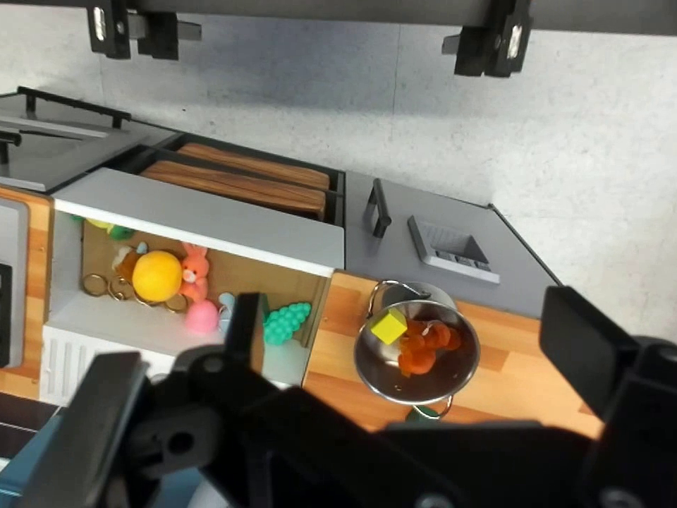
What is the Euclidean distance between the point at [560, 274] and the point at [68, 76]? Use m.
1.169
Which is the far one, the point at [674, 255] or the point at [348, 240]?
point at [674, 255]
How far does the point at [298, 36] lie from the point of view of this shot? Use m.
1.027
